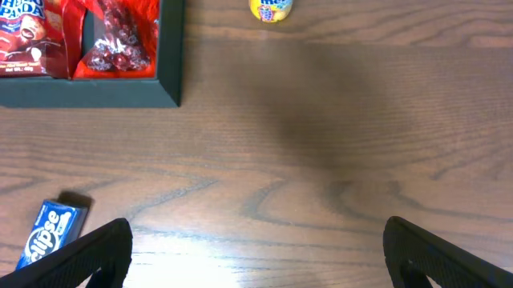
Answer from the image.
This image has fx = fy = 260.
1. Tell me the up/down offset of the red pouch seen at column 40, row 42 relative to the end effector's line of sight in the wrist image. I need it in centimeters. Positive means up.
5.5
2. Tell me the up/down offset of the yellow packet seen at column 268, row 15 relative to the end effector's line of sight in the wrist image. I need it in centimeters. Use signs: + is up.
8.2
3. Would a 10 cm advance of the TCP along its approach vector fall short of the red pouch seen at column 40, row 42? Answer yes or no.
yes
4. Where's the small blue packet seen at column 59, row 221 relative to the claw, left or right?
left
5. sideways offset the red pouch seen at column 40, row 42 vs gripper
I need it in centimeters. Count right as positive.
-22.5
6. Gripper needs to go left or right to reach the yellow packet seen at column 268, row 15?
right
7. From the fingertips, how far forward (along the gripper axis) is the small blue packet seen at column 59, row 221? I need it in centimeters.
13.3
